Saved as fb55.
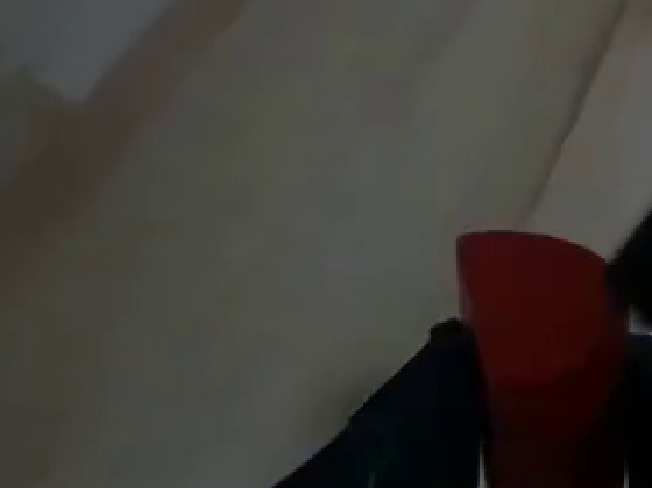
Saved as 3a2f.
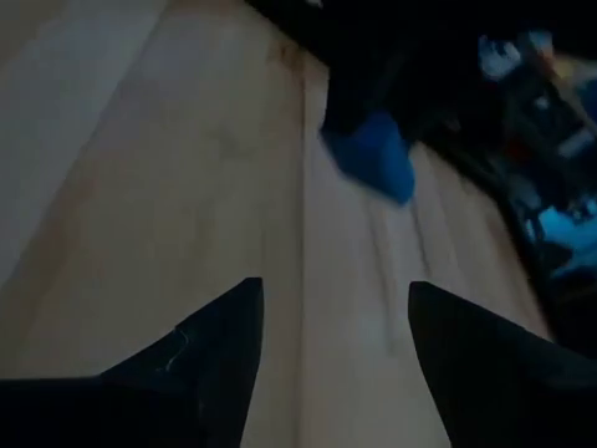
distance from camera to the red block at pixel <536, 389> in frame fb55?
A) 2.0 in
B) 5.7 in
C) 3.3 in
C) 3.3 in
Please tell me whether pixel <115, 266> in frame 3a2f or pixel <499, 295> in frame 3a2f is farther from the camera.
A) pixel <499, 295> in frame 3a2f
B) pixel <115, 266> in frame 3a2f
A) pixel <499, 295> in frame 3a2f
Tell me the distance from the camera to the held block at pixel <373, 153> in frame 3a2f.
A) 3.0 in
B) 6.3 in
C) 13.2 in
B) 6.3 in
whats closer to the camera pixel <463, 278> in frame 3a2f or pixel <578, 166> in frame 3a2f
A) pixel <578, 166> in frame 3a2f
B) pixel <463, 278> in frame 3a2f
B) pixel <463, 278> in frame 3a2f
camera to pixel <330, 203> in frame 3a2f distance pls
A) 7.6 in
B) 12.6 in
B) 12.6 in
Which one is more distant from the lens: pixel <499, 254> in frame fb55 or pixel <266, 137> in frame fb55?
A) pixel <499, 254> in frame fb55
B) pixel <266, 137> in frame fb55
B) pixel <266, 137> in frame fb55
